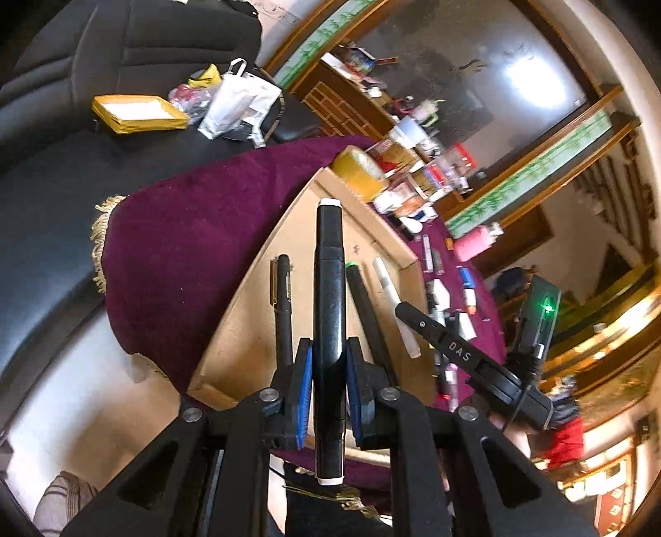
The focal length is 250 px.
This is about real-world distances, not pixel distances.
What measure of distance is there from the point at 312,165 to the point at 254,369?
32.1 cm

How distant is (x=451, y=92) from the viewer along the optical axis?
3.587ft

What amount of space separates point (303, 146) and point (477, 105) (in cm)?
141.7

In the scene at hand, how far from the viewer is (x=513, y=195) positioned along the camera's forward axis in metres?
1.266

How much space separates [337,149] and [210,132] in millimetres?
566

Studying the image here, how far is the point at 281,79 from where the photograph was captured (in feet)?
4.253

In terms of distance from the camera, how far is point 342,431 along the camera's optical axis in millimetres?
100

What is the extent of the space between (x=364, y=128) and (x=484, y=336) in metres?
1.198

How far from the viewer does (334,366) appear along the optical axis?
107 millimetres

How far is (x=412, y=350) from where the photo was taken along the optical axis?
0.236 m

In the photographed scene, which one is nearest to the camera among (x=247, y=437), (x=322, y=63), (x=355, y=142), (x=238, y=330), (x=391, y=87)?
(x=247, y=437)

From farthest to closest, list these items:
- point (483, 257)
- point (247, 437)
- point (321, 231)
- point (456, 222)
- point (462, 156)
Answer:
point (483, 257) → point (456, 222) → point (462, 156) → point (321, 231) → point (247, 437)

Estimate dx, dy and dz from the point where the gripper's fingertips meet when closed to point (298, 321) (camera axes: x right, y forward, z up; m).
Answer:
(-0.025, 0.073, -0.001)

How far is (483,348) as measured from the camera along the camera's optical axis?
56.7 cm

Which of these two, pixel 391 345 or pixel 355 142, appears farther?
pixel 355 142

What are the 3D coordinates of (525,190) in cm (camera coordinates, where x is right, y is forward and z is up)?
(126.8, 120.8, 56.5)

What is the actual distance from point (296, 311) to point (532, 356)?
19.5 cm

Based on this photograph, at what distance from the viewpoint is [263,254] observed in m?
0.215

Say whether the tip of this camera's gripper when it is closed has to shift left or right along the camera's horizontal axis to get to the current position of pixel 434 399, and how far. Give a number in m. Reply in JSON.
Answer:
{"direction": "right", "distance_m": 0.105}

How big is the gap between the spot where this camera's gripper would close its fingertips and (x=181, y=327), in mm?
99

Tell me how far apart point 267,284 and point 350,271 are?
0.349 ft

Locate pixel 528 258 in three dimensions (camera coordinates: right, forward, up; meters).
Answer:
(4.253, 4.182, 0.408)

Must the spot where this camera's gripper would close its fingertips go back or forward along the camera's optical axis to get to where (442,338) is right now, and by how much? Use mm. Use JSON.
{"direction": "forward", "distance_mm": 47}

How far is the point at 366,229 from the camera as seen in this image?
0.366m

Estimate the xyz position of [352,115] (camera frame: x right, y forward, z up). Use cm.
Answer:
(12.8, 121.0, 90.7)

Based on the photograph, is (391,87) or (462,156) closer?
(462,156)

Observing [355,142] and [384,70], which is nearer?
[355,142]
